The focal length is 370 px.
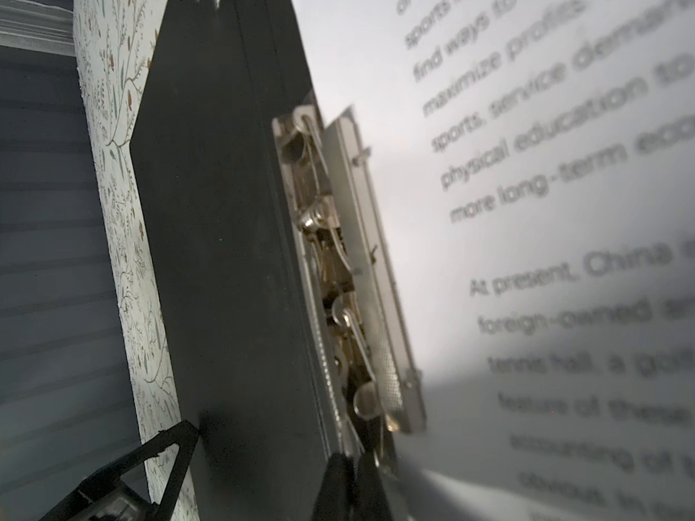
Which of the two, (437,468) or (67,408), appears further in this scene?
(67,408)

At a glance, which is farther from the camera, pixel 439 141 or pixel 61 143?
pixel 61 143

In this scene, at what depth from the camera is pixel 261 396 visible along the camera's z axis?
0.158 meters

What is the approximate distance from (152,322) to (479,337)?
36.3 centimetres

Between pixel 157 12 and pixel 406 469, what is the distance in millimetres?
254

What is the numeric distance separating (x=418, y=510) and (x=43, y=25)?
80.0 centimetres

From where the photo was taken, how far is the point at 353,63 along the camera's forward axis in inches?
3.38

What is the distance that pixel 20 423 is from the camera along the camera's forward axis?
53.7 centimetres

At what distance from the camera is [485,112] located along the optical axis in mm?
62

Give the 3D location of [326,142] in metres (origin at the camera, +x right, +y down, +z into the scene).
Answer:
(-0.005, -0.027, 0.091)

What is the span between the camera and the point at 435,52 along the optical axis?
0.069 meters

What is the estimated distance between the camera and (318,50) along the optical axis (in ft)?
0.319

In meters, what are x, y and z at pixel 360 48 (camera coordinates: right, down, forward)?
(0.003, -0.045, 0.084)

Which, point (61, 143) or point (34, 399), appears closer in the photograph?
point (34, 399)

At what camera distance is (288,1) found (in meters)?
0.107

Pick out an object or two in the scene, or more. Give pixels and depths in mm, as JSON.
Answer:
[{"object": "metal clip", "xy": [347, 284], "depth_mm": 96}, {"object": "files", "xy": [647, 228], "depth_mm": 48}]

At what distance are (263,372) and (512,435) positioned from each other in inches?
4.27

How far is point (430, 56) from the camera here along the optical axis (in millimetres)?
70
